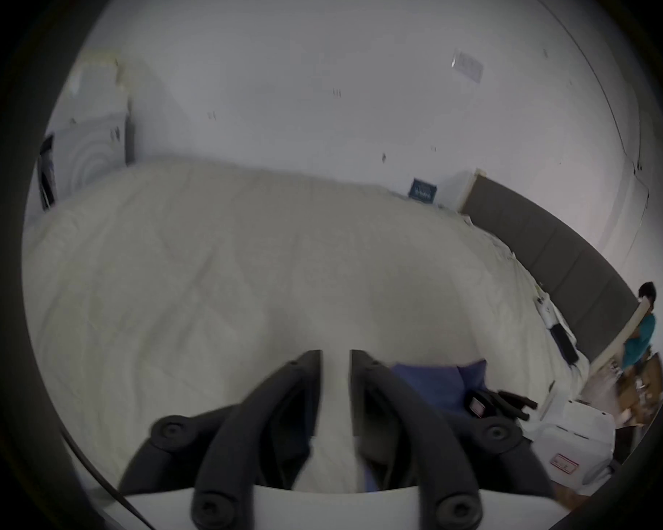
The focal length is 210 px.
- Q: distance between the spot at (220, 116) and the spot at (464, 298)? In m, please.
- 1.323 metres
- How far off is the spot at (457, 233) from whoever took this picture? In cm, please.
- 74.5 centimetres
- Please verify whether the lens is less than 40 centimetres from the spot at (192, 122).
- no
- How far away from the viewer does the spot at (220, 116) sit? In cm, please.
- 81.0 centimetres
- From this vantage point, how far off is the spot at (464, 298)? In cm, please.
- 41.3 centimetres
